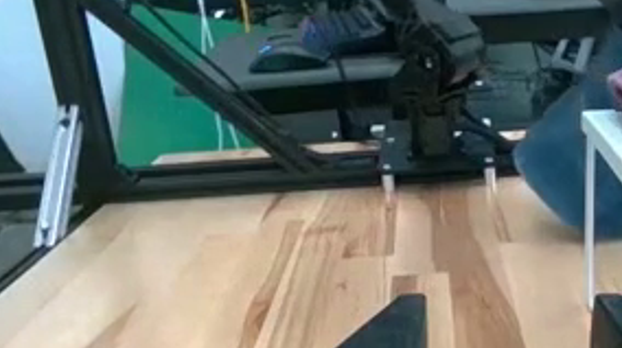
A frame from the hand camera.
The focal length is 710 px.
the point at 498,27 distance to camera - 41 inches
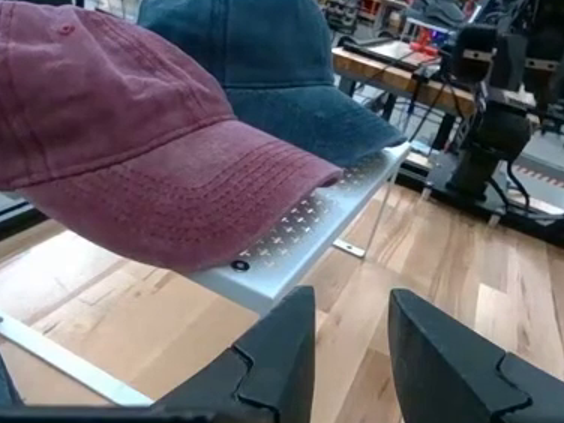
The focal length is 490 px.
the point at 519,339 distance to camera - 20 inches
